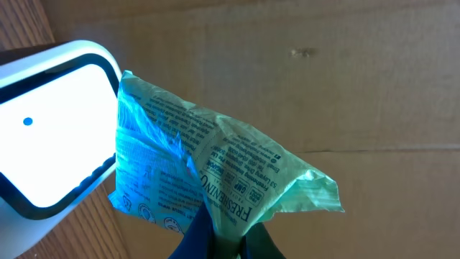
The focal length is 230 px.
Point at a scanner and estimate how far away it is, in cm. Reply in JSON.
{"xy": [50, 137], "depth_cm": 12.4}
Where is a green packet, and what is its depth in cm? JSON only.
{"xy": [216, 180], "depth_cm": 7.9}
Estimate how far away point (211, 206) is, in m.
0.076
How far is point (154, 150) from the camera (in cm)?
9.9
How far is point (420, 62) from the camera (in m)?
0.193
